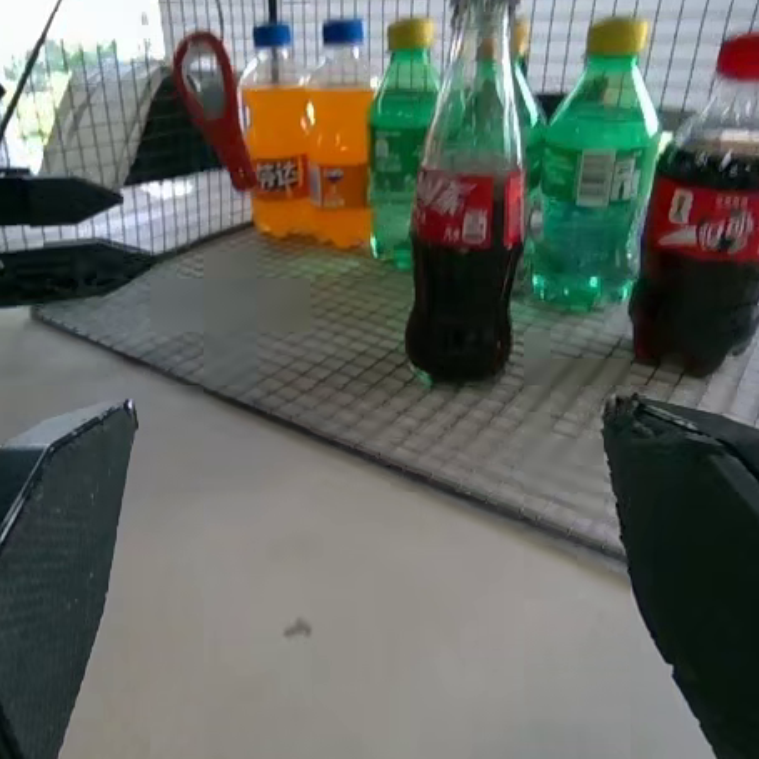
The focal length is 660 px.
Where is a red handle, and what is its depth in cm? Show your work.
Position in the image: (219, 129)
Opposite edges: (189, 35), (241, 189)
Apparent span = sqrt((241 - 189)^2 + (189 - 35)^2) = 163 px
Actual span: about 9.3 cm
Distance = focal length * actual span / apparent span = 660 * 9.3 / 163 = 37.7 cm
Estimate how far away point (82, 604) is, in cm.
7.9
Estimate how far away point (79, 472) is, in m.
0.08
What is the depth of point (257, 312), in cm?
42.0
